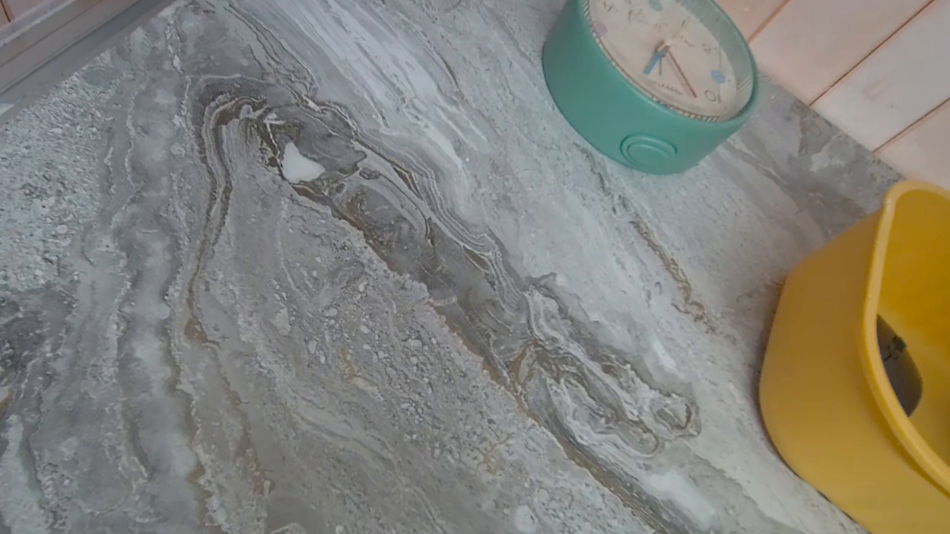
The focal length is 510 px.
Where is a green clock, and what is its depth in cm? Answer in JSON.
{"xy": [646, 52], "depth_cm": 29.5}
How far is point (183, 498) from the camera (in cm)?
17.8
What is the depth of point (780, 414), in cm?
23.2
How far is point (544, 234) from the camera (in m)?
0.265
